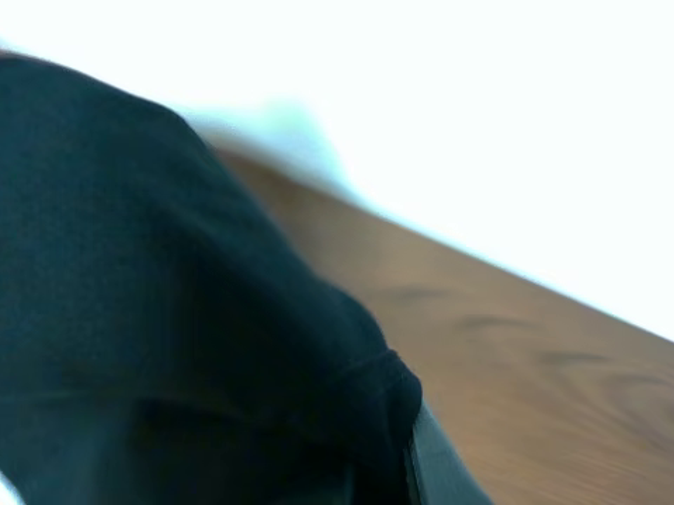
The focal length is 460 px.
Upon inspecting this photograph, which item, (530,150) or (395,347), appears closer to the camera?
(530,150)

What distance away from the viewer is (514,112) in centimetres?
37.5

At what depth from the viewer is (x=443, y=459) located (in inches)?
2.47

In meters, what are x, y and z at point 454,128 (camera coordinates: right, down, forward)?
(0.108, -0.114, 0.411)

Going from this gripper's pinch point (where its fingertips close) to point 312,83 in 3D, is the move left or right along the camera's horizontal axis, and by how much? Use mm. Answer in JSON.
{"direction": "left", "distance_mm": 30}

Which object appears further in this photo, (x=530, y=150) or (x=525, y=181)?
(x=525, y=181)

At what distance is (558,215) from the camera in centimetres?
46.2

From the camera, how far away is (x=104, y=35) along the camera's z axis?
450 mm

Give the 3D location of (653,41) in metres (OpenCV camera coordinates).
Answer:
(0.217, -0.145, 0.290)

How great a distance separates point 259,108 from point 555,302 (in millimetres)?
433

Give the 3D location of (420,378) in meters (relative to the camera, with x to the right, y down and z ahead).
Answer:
(0.090, 0.134, 0.481)

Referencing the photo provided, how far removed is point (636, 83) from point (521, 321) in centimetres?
31.1

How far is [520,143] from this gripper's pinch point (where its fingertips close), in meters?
0.369

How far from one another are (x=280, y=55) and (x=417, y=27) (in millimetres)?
127

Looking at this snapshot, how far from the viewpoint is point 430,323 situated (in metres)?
0.513

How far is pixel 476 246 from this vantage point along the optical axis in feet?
1.815

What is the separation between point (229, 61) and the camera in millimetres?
429

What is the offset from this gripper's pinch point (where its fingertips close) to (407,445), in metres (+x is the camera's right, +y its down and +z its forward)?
(0.002, -0.005, -0.027)

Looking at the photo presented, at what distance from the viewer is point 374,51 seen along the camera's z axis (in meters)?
0.370

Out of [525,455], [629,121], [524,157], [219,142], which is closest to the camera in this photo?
[629,121]

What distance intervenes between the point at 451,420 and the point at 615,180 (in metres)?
0.289

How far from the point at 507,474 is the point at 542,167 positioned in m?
0.317

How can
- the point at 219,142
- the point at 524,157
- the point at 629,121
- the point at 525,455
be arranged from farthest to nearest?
the point at 219,142 → the point at 525,455 → the point at 524,157 → the point at 629,121

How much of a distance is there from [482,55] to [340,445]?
34.6 centimetres

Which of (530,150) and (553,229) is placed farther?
(553,229)

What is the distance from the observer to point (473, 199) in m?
0.484

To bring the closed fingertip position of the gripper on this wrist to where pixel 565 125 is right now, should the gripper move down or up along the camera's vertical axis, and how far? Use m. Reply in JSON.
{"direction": "up", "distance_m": 0.142}
